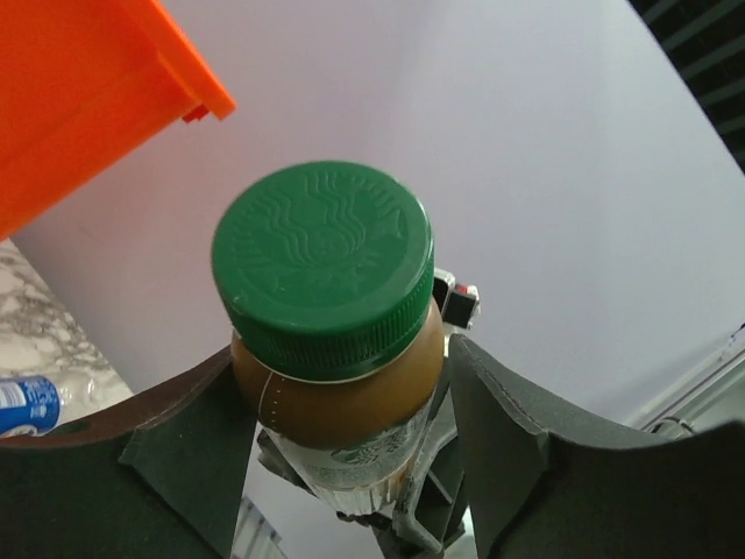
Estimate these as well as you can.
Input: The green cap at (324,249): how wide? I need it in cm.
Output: 3.7 cm.
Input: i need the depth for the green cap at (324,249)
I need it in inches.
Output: 3.1 in.
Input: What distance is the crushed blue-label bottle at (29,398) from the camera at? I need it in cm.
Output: 42.7 cm.
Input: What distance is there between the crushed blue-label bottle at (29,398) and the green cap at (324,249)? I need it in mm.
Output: 486 mm.
